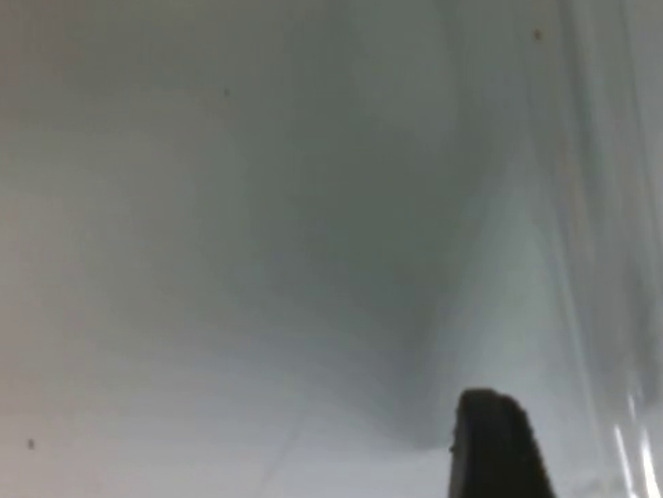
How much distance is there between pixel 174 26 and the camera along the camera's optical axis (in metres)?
0.111

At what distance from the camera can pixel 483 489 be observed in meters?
0.084

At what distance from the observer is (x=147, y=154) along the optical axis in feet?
0.371

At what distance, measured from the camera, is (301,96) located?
0.115 meters

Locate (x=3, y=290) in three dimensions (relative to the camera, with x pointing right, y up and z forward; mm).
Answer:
(-44, -6, 114)

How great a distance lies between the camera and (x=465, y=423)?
0.102m

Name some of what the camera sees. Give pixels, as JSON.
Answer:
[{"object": "clear test tube", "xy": [625, 325]}]

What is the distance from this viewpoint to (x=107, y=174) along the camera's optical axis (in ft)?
0.370

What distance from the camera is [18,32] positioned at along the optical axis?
108 mm

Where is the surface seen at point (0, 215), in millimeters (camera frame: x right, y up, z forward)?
(-44, 4, 112)

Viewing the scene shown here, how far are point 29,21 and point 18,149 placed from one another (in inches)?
0.65

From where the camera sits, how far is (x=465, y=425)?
3.98 inches
